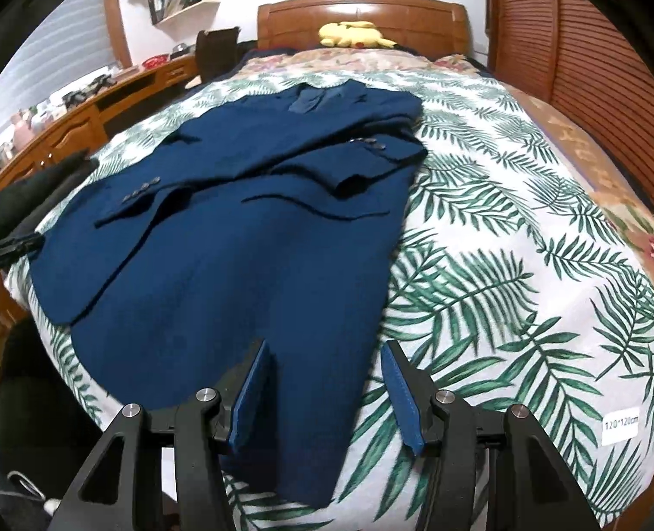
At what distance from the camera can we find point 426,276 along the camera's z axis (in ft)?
0.496

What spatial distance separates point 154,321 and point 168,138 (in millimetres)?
453

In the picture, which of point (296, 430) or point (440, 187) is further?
point (440, 187)

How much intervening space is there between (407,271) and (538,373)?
0.329ft

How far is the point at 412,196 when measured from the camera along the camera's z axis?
226mm

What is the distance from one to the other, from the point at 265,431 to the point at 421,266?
12.7cm

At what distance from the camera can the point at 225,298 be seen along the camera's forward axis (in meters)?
0.144

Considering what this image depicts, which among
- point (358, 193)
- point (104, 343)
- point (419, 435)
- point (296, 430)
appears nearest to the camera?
point (419, 435)

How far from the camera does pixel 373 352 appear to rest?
0.122 meters

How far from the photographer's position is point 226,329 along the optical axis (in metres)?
0.131

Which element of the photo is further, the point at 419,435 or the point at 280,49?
the point at 280,49

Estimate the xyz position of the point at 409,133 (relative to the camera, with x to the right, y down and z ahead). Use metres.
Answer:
(0.105, -0.169, 0.296)

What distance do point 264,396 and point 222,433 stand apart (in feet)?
0.155

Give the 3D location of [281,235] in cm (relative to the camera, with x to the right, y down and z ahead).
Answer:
(-3.1, -2.1, 18.0)

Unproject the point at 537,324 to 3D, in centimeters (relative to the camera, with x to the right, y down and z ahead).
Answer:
(12.7, 3.4, 11.9)

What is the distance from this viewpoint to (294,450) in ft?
0.291

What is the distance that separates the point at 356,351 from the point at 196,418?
78mm

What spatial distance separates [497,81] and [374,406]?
85.5 cm

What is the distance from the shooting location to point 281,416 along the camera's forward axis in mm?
99

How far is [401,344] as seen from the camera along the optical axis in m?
0.122

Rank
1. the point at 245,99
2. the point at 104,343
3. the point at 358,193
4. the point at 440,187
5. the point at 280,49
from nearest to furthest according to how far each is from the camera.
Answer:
the point at 104,343, the point at 358,193, the point at 440,187, the point at 245,99, the point at 280,49

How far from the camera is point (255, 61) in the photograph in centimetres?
125.0
